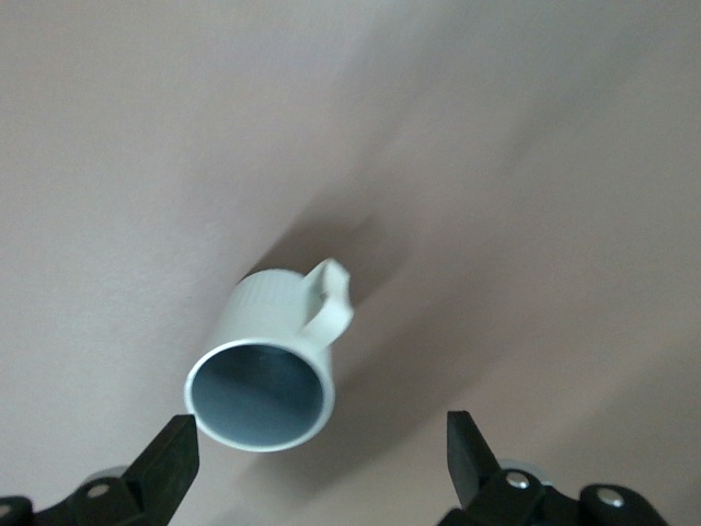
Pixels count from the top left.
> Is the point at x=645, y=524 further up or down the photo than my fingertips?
down
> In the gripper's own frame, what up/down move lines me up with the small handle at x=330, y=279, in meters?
up by 0.04
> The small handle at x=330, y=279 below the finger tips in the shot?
no
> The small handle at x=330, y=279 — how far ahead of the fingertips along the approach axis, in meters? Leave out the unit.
0.11
